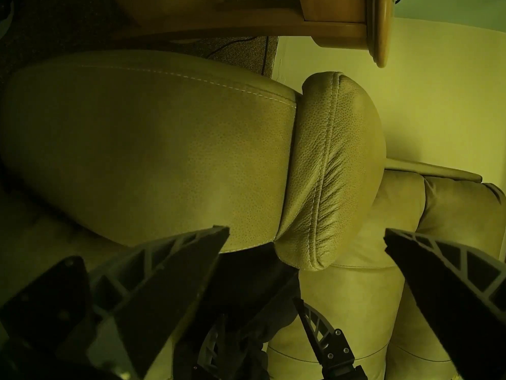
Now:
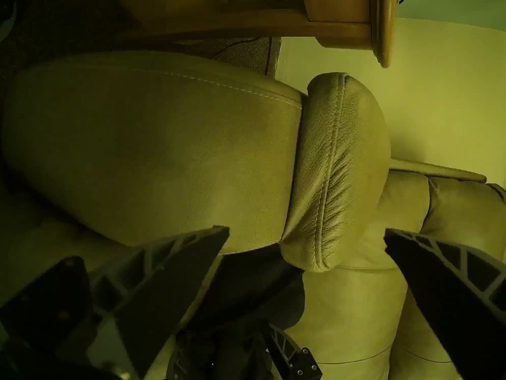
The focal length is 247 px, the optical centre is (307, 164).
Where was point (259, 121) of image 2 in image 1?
[253, 119]
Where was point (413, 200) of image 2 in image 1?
[409, 199]
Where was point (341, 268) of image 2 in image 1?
[336, 267]
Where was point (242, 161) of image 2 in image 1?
[235, 160]
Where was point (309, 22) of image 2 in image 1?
[305, 21]
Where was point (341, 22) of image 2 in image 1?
[337, 22]
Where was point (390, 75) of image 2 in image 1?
[386, 75]
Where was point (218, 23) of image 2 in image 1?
[214, 22]
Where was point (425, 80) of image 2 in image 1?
[421, 80]
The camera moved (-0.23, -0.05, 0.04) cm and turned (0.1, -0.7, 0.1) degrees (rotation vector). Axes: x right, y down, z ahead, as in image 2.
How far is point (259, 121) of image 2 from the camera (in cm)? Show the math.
Same point in image 1: (253, 119)
Lens distortion: small
Without the rotation = (253, 119) rotated by (-0.1, 0.7, -0.1) degrees = (256, 120)
Parallax in x = 256 − 259 = -3 px, too small to triangulate
Depth by eye ≈ 17.5 cm
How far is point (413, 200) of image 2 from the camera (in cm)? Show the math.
Same point in image 1: (409, 199)
Lens distortion: small
Without the rotation = (409, 199) rotated by (-0.1, 0.7, -0.1) degrees = (413, 199)
Parallax in y = 199 − 200 = -1 px, too small to triangulate
Depth by eye ≈ 64.8 cm
